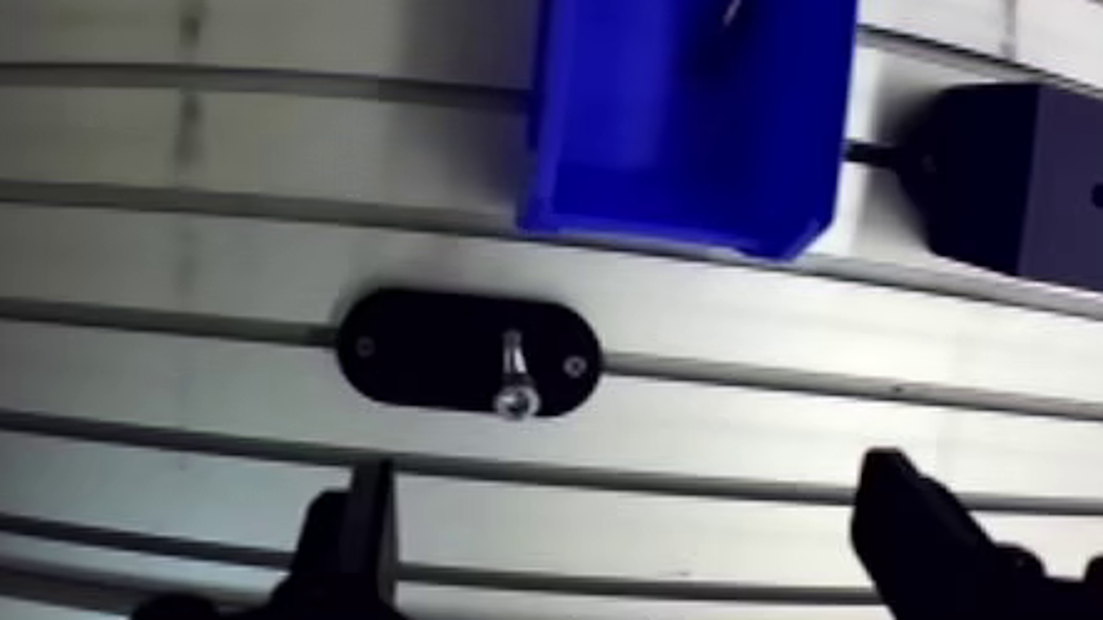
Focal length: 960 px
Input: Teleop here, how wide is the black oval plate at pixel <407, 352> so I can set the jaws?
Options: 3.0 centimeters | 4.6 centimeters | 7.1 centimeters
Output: 4.6 centimeters
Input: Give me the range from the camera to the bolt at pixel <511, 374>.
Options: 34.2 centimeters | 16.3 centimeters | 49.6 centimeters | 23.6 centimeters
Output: 34.2 centimeters
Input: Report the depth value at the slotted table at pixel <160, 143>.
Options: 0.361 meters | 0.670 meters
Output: 0.361 meters
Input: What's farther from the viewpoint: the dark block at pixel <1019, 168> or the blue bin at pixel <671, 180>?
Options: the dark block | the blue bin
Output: the blue bin
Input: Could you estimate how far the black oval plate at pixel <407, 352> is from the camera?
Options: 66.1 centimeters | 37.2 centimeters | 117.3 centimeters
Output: 37.2 centimeters
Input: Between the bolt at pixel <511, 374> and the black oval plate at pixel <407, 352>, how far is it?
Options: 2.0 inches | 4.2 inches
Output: 2.0 inches
